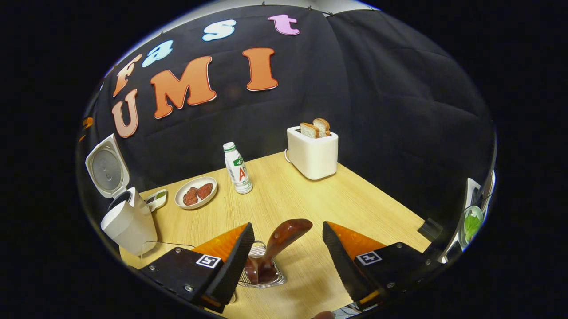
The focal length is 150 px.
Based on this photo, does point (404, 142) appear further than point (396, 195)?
No

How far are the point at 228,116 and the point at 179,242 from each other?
2.092 ft

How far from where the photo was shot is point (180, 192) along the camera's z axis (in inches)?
18.56

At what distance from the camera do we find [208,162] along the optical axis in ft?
2.263

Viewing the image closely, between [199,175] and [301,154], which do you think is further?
[199,175]

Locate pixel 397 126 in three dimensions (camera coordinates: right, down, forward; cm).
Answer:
(60.1, -21.6, 55.4)

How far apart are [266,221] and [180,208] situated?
35.3cm

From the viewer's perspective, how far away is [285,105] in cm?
69.8

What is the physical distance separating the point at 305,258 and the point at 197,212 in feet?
1.221

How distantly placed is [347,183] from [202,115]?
2.318ft

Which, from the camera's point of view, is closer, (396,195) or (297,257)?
(297,257)

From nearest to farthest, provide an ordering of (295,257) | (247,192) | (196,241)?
(295,257) → (196,241) → (247,192)

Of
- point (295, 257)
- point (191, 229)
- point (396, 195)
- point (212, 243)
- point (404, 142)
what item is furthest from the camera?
point (396, 195)

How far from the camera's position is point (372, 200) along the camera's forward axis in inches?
13.20

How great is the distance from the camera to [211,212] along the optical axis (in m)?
0.382

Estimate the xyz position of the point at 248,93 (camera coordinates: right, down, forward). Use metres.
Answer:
(-0.179, -0.387, 0.604)

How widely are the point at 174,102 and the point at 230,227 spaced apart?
2.228 feet

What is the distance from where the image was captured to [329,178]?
46.4cm

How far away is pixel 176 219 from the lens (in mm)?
350

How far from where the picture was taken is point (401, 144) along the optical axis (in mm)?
561

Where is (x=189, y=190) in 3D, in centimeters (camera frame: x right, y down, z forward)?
(-39.5, 13.2, 48.5)

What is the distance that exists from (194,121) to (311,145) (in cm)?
57.2

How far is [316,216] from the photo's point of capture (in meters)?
0.329
